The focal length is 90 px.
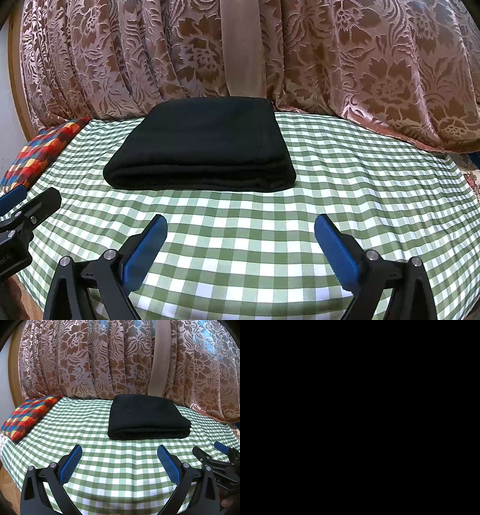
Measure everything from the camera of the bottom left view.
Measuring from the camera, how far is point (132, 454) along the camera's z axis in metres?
0.233

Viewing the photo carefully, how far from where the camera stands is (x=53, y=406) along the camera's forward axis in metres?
0.446

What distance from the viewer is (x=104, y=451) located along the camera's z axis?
24.1 cm

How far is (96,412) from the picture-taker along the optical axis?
41.1 cm

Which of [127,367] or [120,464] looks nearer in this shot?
[120,464]

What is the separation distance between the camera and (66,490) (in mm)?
134

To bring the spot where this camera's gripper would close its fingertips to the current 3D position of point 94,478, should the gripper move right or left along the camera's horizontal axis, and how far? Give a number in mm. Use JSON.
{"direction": "left", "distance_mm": 58}

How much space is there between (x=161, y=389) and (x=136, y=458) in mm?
407

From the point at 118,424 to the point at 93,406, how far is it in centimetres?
26.1

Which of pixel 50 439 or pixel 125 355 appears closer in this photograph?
pixel 50 439

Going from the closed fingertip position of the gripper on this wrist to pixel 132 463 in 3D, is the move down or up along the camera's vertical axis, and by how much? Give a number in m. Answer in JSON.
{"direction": "down", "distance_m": 0.071}

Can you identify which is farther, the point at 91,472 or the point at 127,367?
the point at 127,367

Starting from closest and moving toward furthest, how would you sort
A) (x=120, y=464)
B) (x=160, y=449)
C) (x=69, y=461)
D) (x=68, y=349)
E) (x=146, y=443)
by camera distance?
(x=69, y=461) → (x=160, y=449) → (x=120, y=464) → (x=146, y=443) → (x=68, y=349)

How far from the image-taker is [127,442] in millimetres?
268

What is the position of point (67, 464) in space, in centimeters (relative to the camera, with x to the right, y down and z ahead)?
(-4.9, 4.0, 6.7)

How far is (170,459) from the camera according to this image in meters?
0.074

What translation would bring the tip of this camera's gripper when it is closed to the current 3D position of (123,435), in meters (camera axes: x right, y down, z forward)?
(0.010, 0.008, 0.135)

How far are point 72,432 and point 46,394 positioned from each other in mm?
533

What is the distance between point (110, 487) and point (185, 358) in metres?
0.600

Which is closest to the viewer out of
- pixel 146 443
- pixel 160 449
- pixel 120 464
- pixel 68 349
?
pixel 160 449

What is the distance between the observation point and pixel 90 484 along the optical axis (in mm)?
157

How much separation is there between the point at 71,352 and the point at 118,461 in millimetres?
536

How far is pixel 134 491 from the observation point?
0.488 feet

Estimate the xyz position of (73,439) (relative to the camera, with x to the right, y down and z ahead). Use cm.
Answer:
(-15.5, 6.4, 27.6)

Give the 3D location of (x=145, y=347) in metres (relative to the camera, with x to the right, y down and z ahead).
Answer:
(0.116, -0.342, 0.322)

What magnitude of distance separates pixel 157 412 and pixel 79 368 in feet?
1.429

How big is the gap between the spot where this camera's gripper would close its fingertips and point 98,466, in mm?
115
